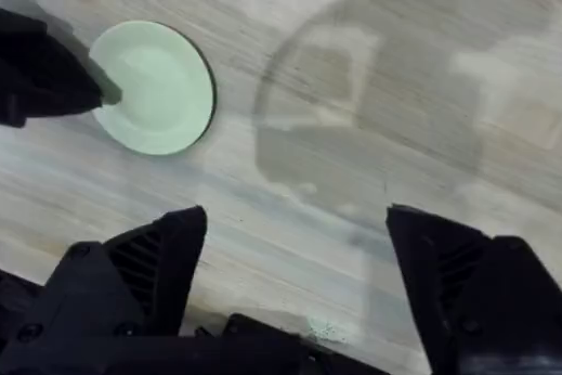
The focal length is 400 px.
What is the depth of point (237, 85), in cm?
34.4
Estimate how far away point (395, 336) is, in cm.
43.0
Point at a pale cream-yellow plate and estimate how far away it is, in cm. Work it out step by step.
Position in the image: (154, 88)
Edge pixels: (148, 21), (159, 155)
Size in pixels = √((159 − 148)² + (155 − 21)²) = 134 px
Real size ≈ 11.4 cm
Depth = focal length × real size ÷ size in pixels = 400 × 11.4 ÷ 134 = 34.0 cm
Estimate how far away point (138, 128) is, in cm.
36.2
